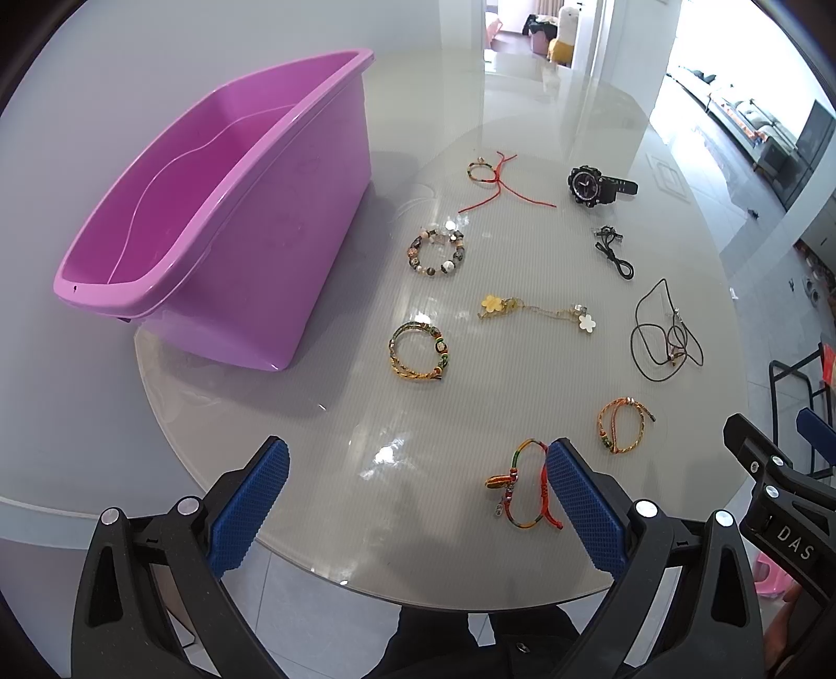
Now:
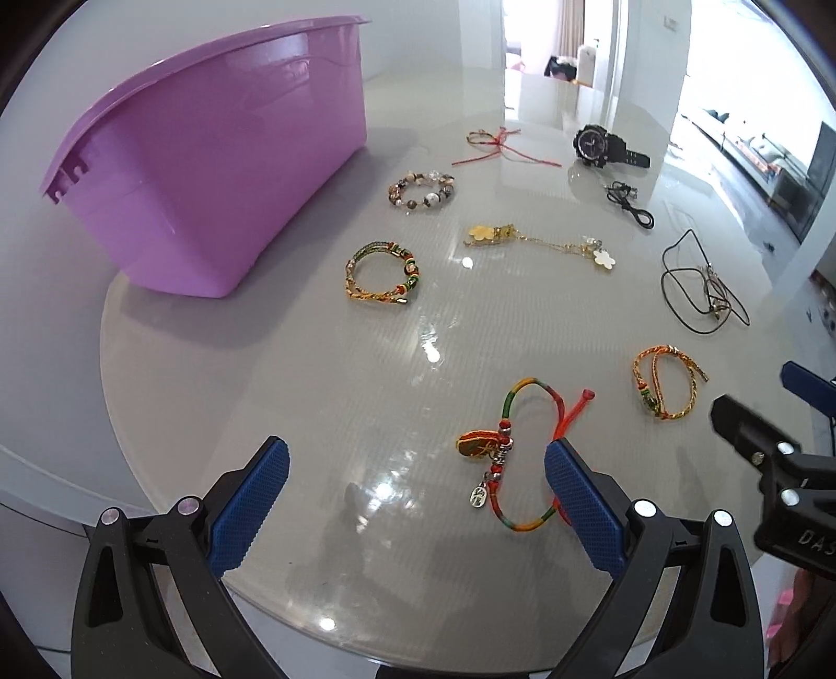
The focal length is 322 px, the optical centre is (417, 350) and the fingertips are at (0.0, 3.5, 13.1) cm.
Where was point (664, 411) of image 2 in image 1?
[616, 448]
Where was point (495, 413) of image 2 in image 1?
[506, 463]
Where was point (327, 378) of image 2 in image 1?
[391, 443]
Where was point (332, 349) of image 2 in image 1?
[390, 419]
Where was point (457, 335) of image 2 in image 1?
[478, 403]
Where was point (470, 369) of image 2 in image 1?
[488, 430]
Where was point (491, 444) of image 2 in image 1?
[506, 483]
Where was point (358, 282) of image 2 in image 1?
[401, 360]
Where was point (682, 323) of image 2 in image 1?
[642, 374]
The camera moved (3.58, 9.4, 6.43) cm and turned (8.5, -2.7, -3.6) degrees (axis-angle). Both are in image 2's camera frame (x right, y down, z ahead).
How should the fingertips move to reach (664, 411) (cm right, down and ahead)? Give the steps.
In image 1: (616, 448)
Lens distortion: too large to triangulate
Depth by eye ~ 13.9 cm
Right of the camera ~ 13.8 cm
Down from the camera ~ 3.5 cm
From the fingertips = (right, down, depth) - fingertips = (13.8, 3.5, 13.9) - (0.0, 3.5, 13.1) = (13.8, 0.0, 0.8) cm
Between the fingers? no
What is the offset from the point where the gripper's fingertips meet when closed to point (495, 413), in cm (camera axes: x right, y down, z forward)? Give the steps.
In image 1: (506, 463)
Lens distortion: too large to triangulate
Depth by eye ~ 15.7 cm
Right of the camera ~ 3.9 cm
Down from the camera ~ 3.2 cm
From the fingertips = (right, down, depth) - fingertips = (3.9, 3.2, 15.7) - (0.0, 3.5, 13.1) = (3.9, -0.3, 2.6) cm
Between the fingers? no
